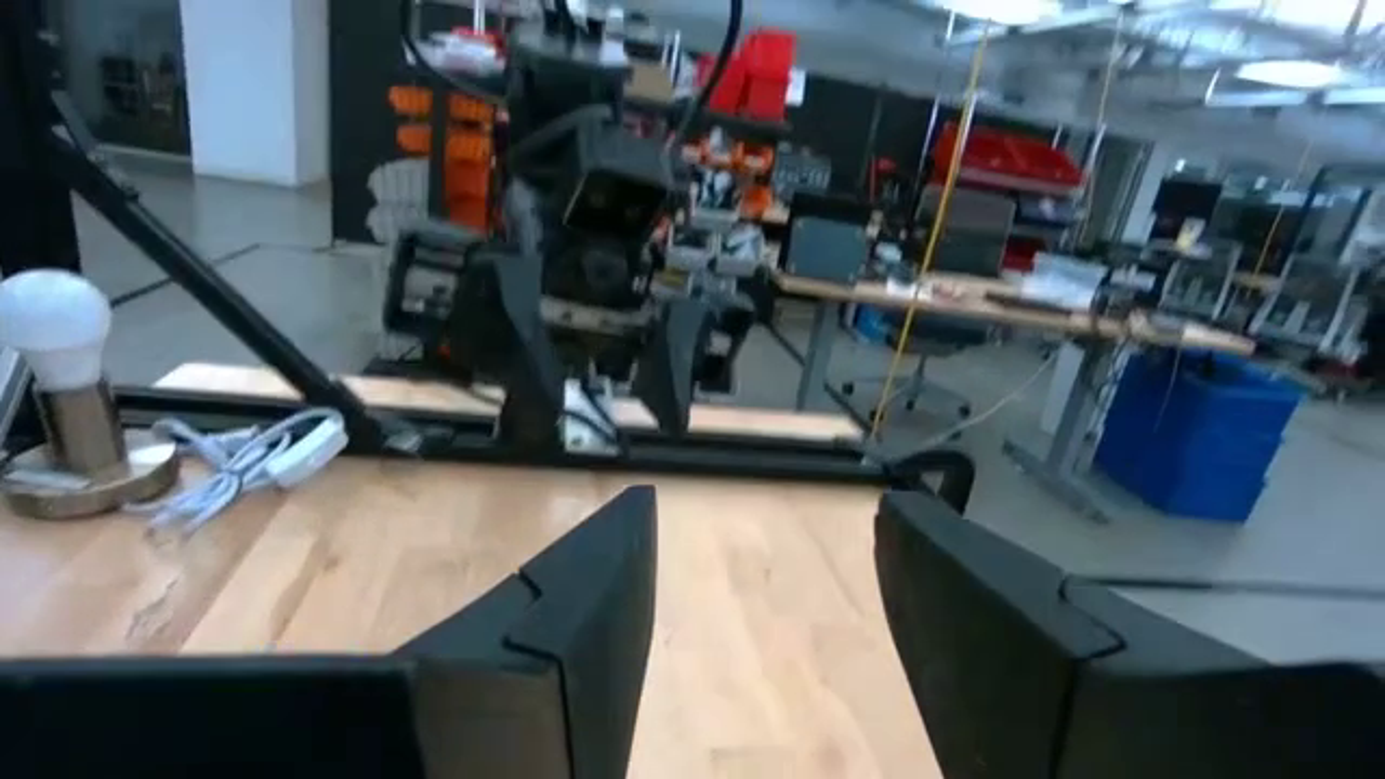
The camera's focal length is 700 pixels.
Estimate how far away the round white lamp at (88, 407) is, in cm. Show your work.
True span ≈ 15.4 cm
Opposite edges: (88, 282), (88, 513)
Apparent span = 513 - 282 = 231 px
Depth = focal length × true span / apparent span = 700 × 15.4 / 231 = 46.7 cm
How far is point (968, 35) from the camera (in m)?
4.909
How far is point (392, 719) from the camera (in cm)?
3.5
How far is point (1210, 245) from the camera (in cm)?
502.0
